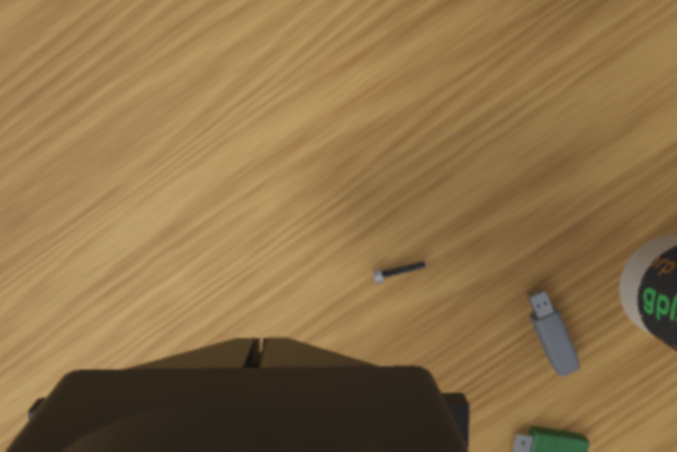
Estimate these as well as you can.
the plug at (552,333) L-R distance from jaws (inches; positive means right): 5.4
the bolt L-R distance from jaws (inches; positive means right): 2.4
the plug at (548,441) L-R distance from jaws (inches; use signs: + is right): 5.5
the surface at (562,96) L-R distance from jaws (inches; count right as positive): 5.5
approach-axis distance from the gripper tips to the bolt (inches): 4.5
